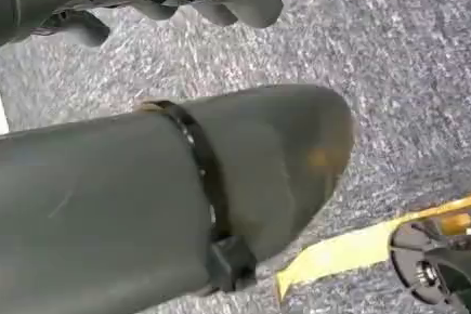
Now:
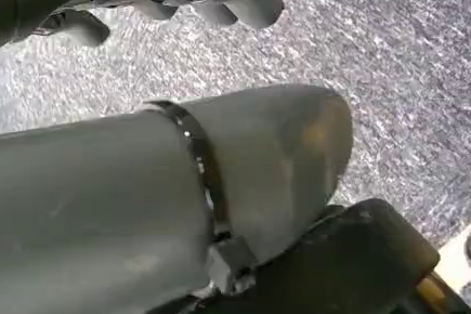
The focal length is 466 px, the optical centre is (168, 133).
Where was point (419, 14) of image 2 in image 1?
[447, 8]
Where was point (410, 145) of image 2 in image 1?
[382, 130]
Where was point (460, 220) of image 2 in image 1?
[397, 210]
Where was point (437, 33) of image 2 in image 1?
[455, 33]
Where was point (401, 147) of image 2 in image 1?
[373, 128]
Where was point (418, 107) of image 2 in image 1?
[405, 98]
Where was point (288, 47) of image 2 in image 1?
out of view
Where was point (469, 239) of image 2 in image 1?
[397, 229]
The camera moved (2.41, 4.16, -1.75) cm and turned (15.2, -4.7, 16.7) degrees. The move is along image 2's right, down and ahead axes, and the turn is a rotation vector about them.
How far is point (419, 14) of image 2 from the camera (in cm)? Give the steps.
In image 1: (447, 8)
Lens distortion: too large to triangulate
Estimated depth ≈ 50.2 cm
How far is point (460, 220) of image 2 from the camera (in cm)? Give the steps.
In image 1: (397, 210)
Lens distortion: small
With the camera's turn undone = (397, 210) rotated by (-15.2, 4.7, -16.7) degrees = (497, 265)
Disparity in y = 265 − 220 = 45 px
Pixels from centre = 265 − 133 = 132 px
Depth = (focal length × move down − pixels from centre × move ahead) ÷ disparity = (466 × 4.16 − 132 × (-1.75)) ÷ 45 = (1938.56 − (-231)) ÷ 45 = 2169.56 ÷ 45 = 48.2 cm
